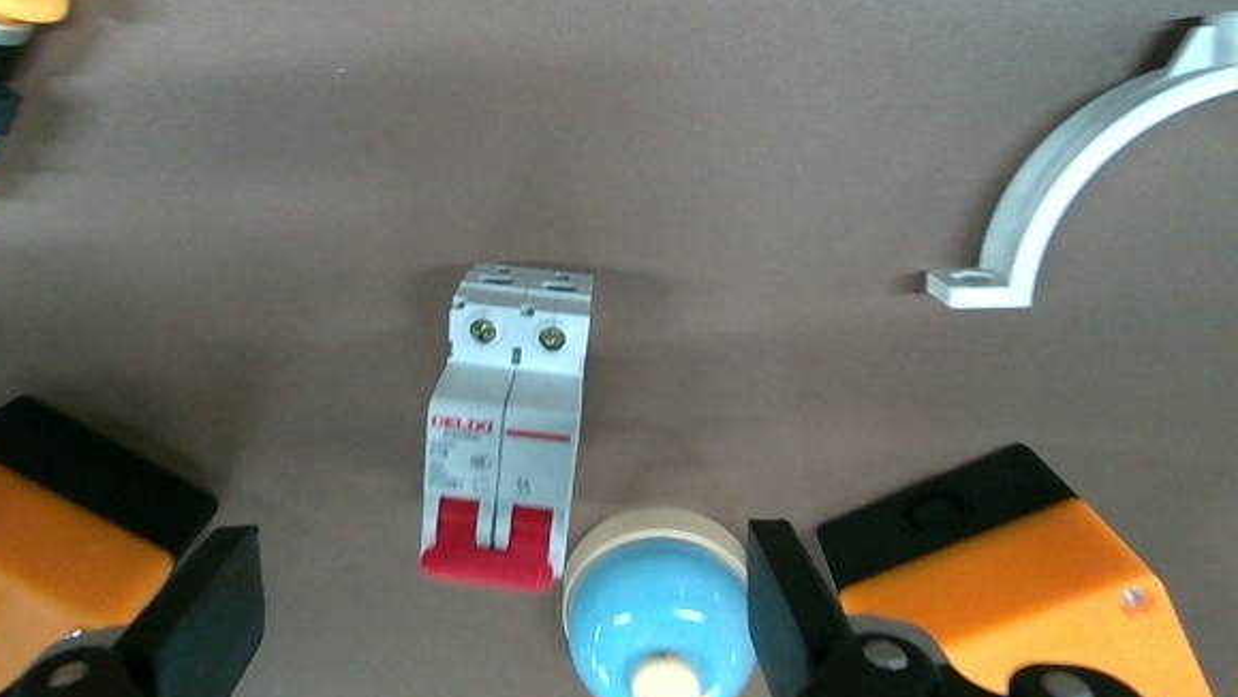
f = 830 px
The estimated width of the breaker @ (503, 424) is 1.4 inches.
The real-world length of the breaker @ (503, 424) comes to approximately 3.4 inches.
